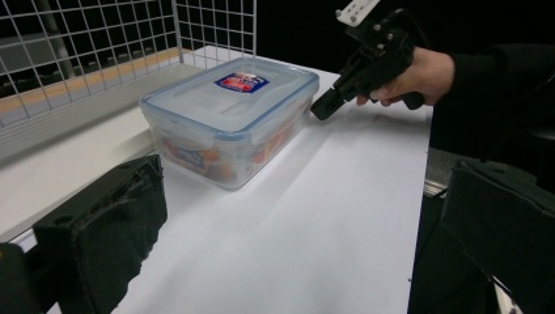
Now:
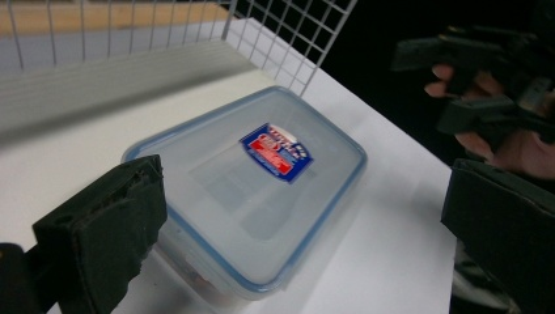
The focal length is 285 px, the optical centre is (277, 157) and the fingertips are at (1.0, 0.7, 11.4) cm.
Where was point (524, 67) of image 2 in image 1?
out of view
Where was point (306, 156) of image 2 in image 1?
[264, 81]
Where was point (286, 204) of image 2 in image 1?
[250, 102]
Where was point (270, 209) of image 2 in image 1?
[238, 105]
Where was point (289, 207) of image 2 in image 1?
[253, 102]
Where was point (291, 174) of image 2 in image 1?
[252, 89]
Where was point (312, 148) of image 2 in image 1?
[269, 77]
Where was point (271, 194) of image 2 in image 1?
[238, 99]
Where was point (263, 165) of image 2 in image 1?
[231, 89]
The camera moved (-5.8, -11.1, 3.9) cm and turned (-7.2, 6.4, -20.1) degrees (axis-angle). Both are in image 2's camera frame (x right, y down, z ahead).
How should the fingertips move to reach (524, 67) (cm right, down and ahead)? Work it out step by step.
In image 1: out of view, so can't triangulate
Depth by eye ≈ 21.4 cm
Right of the camera ≈ 18.7 cm
Down from the camera ≈ -6.8 cm
Offset = (right, down, depth) − fingertips = (18.7, -6.8, 21.4) − (1.0, 0.7, 11.4) = (17.7, -7.5, 10.0) cm
Would the fingertips close on that exact spot? no
